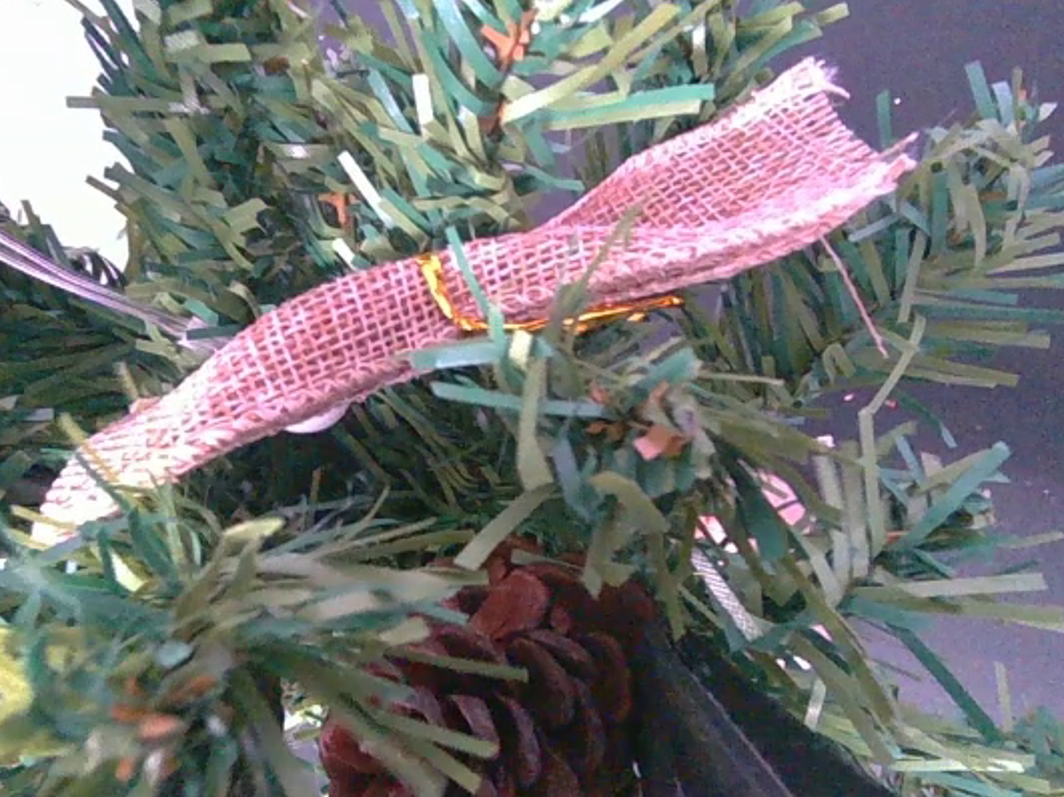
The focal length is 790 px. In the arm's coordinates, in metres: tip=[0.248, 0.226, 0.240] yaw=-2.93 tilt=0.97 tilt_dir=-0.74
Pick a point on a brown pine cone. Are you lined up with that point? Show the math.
Brown pine cone: pixel (558, 783)
Spot straight below the gripper: (455, 663)
Offset right in the image ≈ 0.015 m
Offset up in the image ≈ -0.011 m
Image right, in the arm's axes = (cos(yaw), sin(yaw)) = (cos(-2.93), sin(-2.93)) = (-0.978, -0.210)
Image up, in the arm's axes = (-sin(yaw), cos(yaw)) = (0.210, -0.978)
Move = offset right * image right + offset up * image up = 0.015 * (-0.978, -0.210) + (-0.011) * (0.210, -0.978) = (-0.017, 0.008) m
Target = tip + move = (0.248, 0.226) + (-0.017, 0.008) = (0.231, 0.234) m
Length of the move = sqrt((-0.017)^2 + 0.008^2) = 0.019 m
Lined up (within 0.02 m)? 0.019 < 0.02, so yes
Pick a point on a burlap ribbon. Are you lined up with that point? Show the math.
Burlap ribbon: pixel (758, 183)
Spot straight below the gripper: (455, 663)
Offset right in the image ≈ 0.036 m
Offset up in the image ≈ 0.060 m
Image right, in the arm's axes = (cos(yaw), sin(yaw)) = (cos(-2.93), sin(-2.93)) = (-0.978, -0.210)
Image up, in the arm's axes = (-sin(yaw), cos(yaw)) = (0.210, -0.978)
Move = offset right * image right + offset up * image up = 0.036 * (-0.978, -0.210) + 0.060 * (0.210, -0.978) = (-0.023, -0.066) m
Target = tip + move = (0.248, 0.226) + (-0.023, -0.066) = (0.225, 0.160) m
Length of the move = sqrt((-0.023)^2 + (-0.066)^2) = 0.070 m
Lined up (within 0.02 m)? 0.070 >= 0.02, so no
